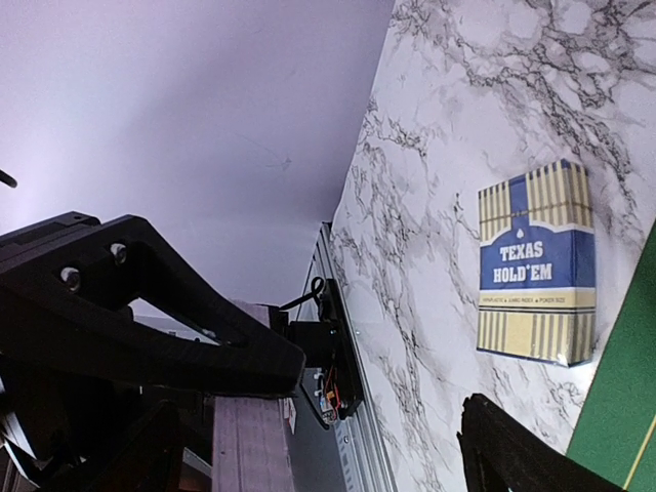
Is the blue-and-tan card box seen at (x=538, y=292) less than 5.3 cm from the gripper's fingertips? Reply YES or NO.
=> NO
